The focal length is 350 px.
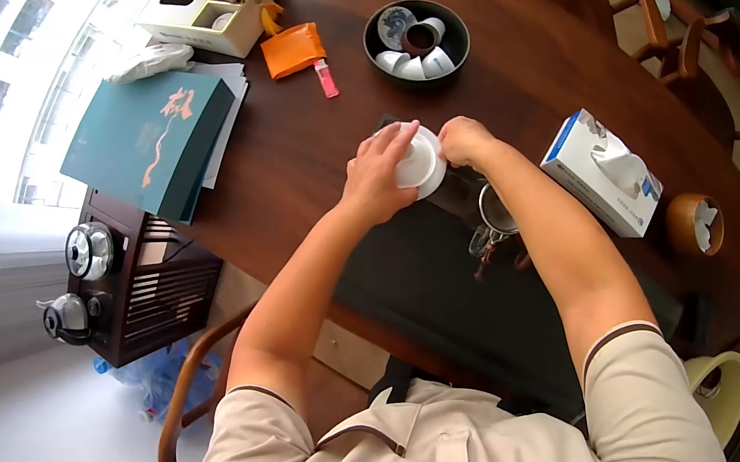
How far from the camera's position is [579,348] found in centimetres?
24.3

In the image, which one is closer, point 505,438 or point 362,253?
point 505,438

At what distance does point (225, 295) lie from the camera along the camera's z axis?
1422 millimetres

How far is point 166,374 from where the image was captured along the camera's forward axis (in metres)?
1.178

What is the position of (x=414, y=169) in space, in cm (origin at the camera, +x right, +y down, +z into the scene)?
(5.8, -8.2, 45.2)

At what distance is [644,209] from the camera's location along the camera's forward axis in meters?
0.473

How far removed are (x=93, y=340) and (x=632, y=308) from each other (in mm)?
1315

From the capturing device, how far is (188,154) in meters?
0.533

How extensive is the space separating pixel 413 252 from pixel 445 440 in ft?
1.049

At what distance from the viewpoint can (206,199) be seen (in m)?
0.608

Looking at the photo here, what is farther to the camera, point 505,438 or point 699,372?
point 699,372

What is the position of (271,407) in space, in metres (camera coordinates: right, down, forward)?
(-0.086, 0.148, 0.258)

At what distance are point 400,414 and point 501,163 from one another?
0.914ft

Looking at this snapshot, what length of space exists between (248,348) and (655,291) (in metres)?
0.724

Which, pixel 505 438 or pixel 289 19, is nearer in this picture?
pixel 505 438

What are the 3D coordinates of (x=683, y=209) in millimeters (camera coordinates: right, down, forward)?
(610, -65, 468)

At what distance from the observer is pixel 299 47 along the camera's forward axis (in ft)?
1.949

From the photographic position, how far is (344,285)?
0.562 meters

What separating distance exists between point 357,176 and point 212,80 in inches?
14.02

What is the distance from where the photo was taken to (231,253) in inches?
24.49

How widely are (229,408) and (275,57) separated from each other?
0.607 meters
